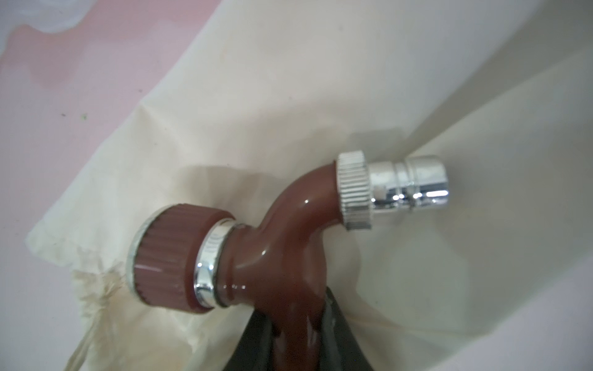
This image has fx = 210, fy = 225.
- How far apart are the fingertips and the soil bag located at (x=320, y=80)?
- ~3.9 in.
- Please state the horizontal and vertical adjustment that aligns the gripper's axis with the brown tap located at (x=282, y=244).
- Left: 0.2 in, up: 1.5 in.
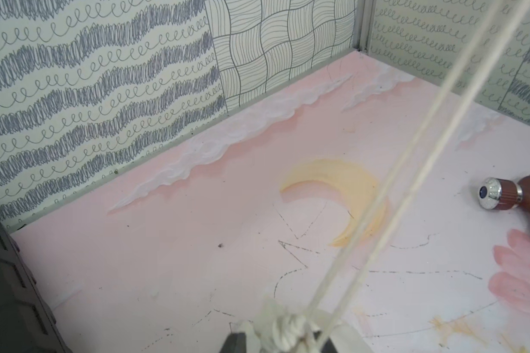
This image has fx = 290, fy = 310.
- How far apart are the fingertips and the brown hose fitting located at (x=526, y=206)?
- ~16.6 in.
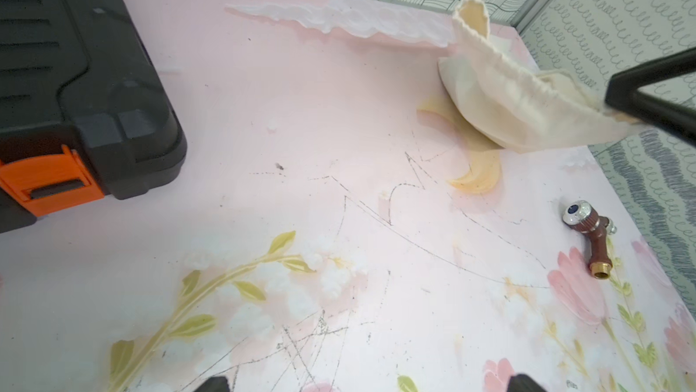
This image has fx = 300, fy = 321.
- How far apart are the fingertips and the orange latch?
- ~8.4 in.
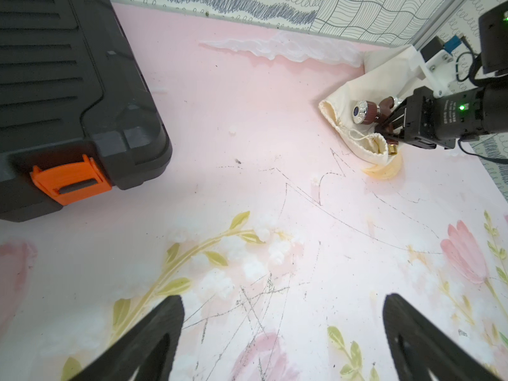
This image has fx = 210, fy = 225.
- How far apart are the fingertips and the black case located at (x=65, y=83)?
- ~8.8 in.
